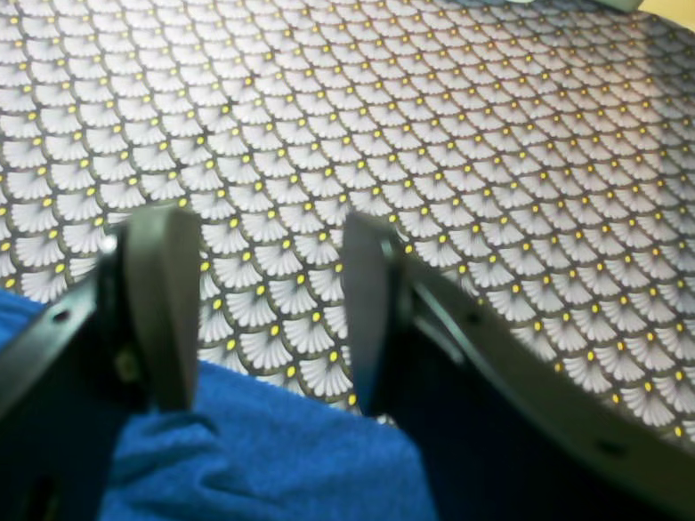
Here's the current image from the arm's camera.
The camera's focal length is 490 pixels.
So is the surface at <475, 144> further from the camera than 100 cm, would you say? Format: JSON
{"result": false}
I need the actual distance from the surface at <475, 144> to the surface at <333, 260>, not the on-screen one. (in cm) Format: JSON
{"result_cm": 17.5}
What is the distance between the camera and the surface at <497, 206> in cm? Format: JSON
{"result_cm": 38.7}
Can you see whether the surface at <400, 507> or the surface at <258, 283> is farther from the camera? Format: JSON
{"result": "surface at <258, 283>"}
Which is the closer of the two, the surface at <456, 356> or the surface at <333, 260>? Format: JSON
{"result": "surface at <456, 356>"}
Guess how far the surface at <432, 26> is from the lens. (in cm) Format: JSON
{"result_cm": 49.9}
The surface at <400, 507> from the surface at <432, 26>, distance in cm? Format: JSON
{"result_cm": 43.3}
